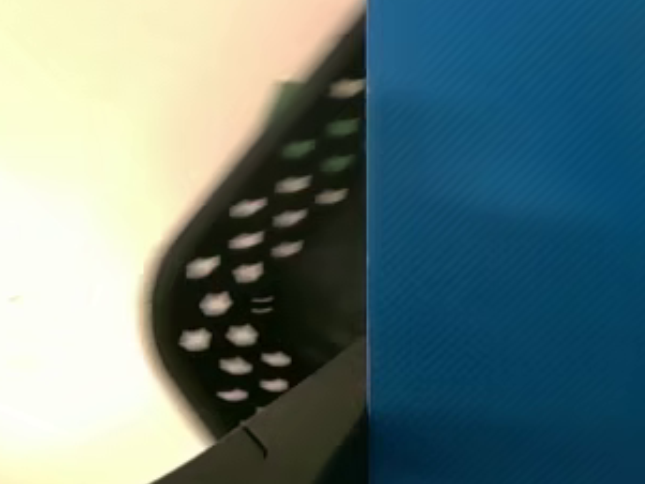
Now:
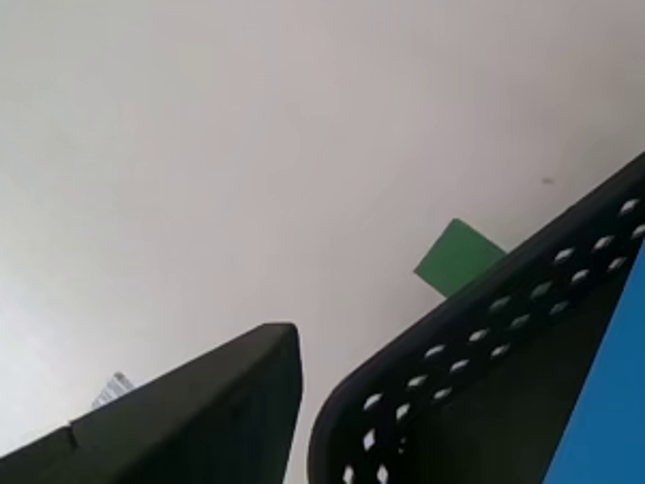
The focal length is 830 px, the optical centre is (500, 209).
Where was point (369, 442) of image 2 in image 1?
[216, 307]
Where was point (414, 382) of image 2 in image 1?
[245, 241]
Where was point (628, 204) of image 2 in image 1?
hidden
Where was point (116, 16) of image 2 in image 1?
out of view
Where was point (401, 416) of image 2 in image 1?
[251, 277]
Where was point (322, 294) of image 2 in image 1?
[174, 179]
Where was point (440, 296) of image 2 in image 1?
hidden
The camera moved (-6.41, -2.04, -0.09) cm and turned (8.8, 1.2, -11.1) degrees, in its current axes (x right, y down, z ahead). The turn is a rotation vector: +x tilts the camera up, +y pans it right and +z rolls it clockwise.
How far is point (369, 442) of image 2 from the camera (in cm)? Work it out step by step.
In image 1: (216, 307)
Lens distortion: small
Corrected for the turn = (216, 307) rotated by (-8.8, -1.2, 11.1) degrees = (162, 379)
Parallax in x = 162 − 369 = -207 px
Pixels from centre = 162 − 500 = -338 px
Depth = (focal length × move right − pixels from centre × move ahead) ÷ parallax = (830 × (-6.41) − (-338) × (-0.09)) ÷ (-207) = (-5320.3 − 30.42) ÷ (-207) = -5350.72 ÷ (-207) = 25.8 cm
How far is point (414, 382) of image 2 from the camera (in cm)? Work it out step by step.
In image 1: (245, 241)
Lens distortion: small
Corrected for the turn = (245, 241) rotated by (-8.8, -1.2, 11.1) degrees = (208, 317)
Parallax in x = 208 − 414 = -206 px
Pixels from centre = 208 − 500 = -292 px
Depth = (focal length × move right − pixels from centre × move ahead) ÷ parallax = (830 × (-6.41) − (-292) × (-0.09)) ÷ (-206) = (-5320.3 − 26.28) ÷ (-206) = -5346.58 ÷ (-206) = 26.0 cm
